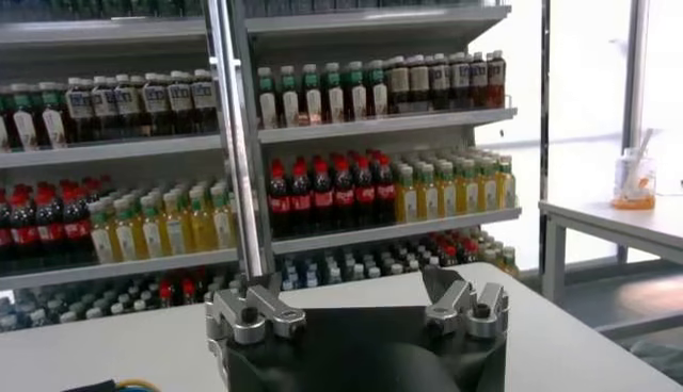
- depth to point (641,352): 112 centimeters.
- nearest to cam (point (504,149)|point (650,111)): Point (504,149).
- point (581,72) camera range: 185 centimeters.
